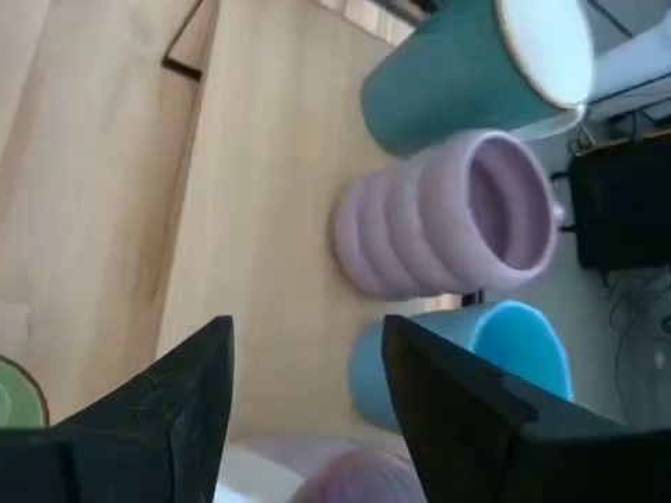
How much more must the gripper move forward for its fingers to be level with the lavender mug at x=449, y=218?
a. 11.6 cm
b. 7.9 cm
a.
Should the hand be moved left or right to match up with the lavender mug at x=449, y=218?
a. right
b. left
a.
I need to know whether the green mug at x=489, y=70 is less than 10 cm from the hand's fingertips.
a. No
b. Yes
a.
